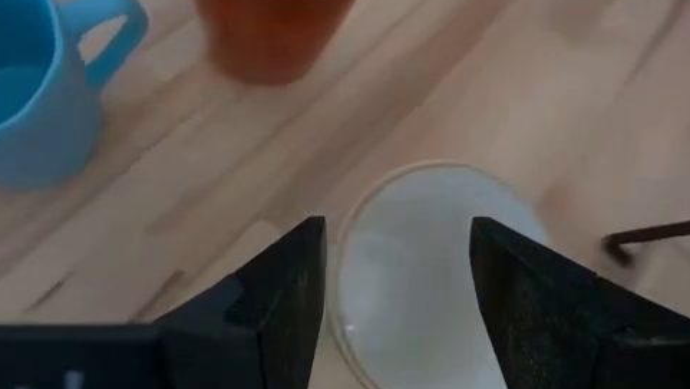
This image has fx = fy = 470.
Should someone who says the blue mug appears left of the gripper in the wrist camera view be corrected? no
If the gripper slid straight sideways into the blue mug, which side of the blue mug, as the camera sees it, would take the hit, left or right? right
